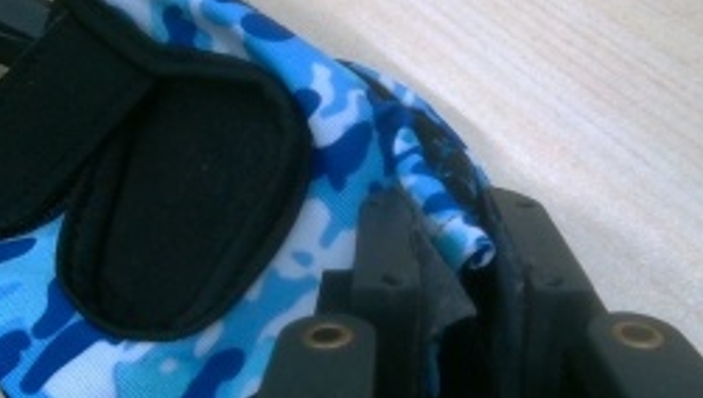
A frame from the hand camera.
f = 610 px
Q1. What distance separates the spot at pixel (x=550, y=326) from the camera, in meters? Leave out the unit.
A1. 0.069

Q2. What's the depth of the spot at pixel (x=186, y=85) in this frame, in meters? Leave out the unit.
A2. 0.094

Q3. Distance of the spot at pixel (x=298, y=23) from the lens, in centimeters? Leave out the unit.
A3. 15.2

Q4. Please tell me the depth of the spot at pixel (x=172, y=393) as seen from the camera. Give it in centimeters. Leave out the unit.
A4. 8.5

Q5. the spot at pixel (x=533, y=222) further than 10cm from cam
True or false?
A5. False

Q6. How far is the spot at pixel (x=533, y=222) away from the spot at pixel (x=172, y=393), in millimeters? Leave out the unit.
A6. 55

